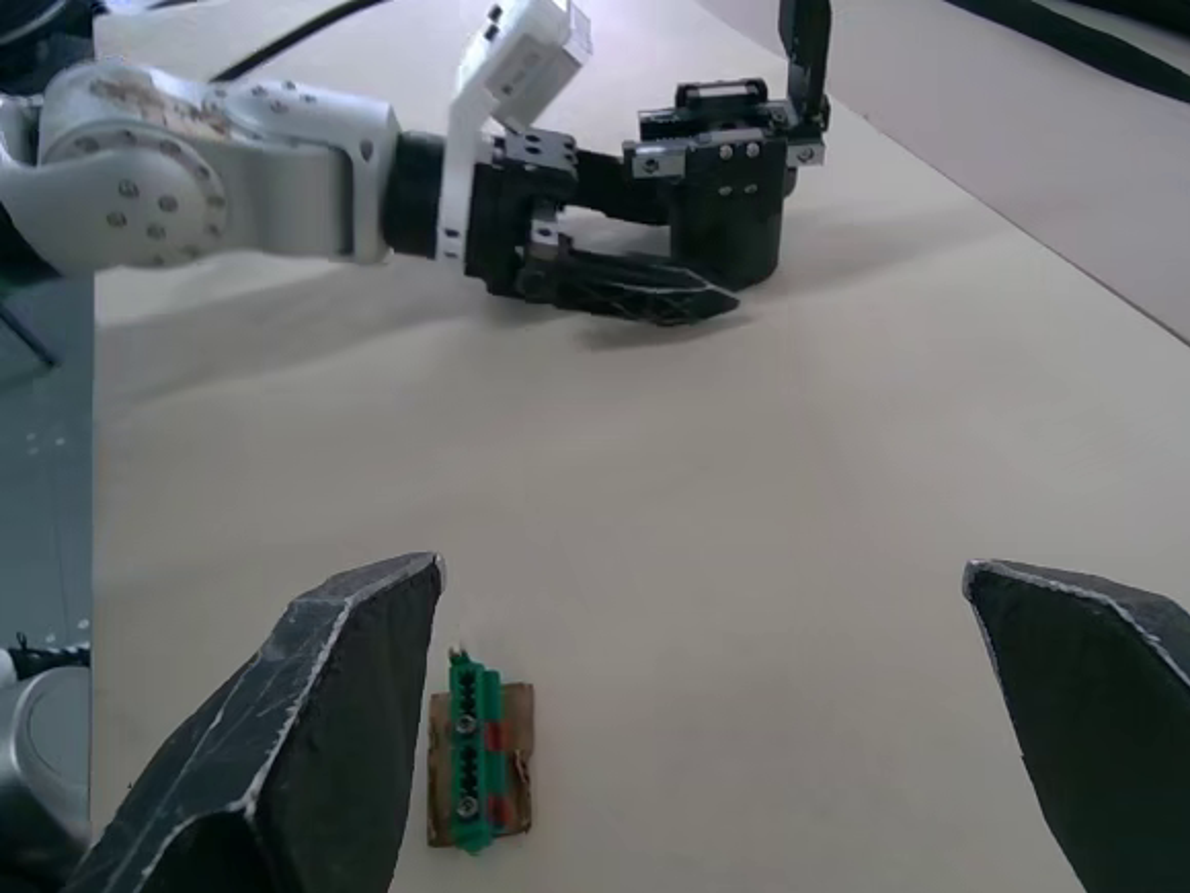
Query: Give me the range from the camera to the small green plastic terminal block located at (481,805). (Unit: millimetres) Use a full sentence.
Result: In this image, the depth of the small green plastic terminal block located at (481,805) is roughly 189 mm.
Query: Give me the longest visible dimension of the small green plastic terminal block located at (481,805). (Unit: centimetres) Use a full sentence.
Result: Measured end to end, the small green plastic terminal block located at (481,805) is approximately 4 cm.
